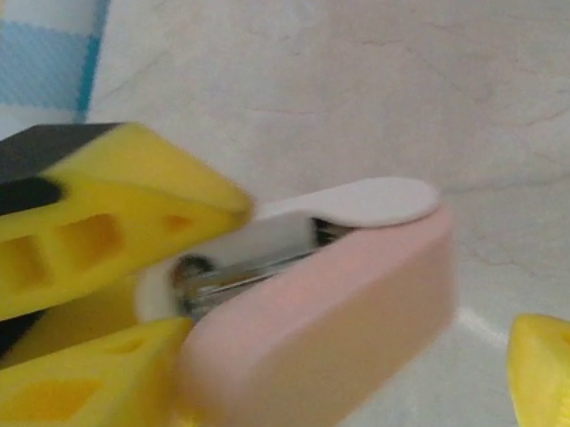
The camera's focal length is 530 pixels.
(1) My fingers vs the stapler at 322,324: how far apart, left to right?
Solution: left 5 mm
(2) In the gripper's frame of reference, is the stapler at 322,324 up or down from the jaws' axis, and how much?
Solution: up 8 mm
